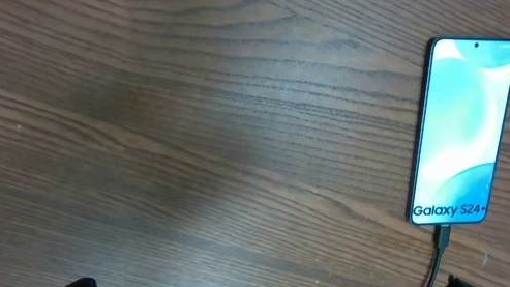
How far does the phone extend at its longest? In meters, please. No need to be exact. Tell me briefly.
0.16 meters end to end.
Estimate the distance from the camera to the phone. In meters, please. No need to be exact. Tell me briefly.
Roughly 0.27 meters.
